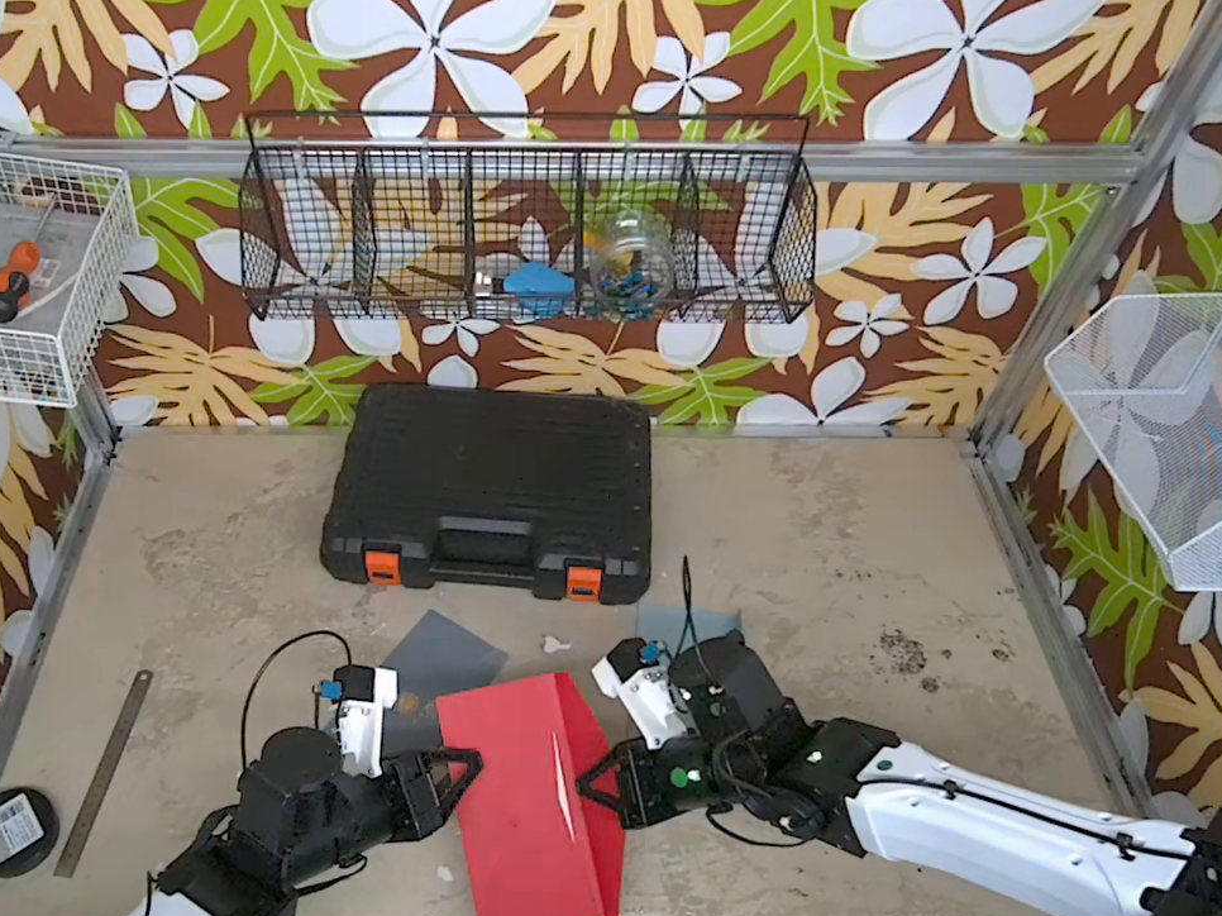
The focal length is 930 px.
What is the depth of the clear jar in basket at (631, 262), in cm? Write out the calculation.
Real size ≈ 11.8 cm
Endpoints: (631, 205), (631, 320)
Size in the image = 320 - 205 = 115 px
Distance from the camera = focal length × real size / size in the image = 930 × 11.8 / 115 = 95.4 cm
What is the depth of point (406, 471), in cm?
110.0
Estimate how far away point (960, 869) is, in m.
0.549
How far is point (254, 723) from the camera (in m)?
0.971
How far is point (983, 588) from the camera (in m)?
1.088
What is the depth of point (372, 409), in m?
1.156
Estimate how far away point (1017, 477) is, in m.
1.221
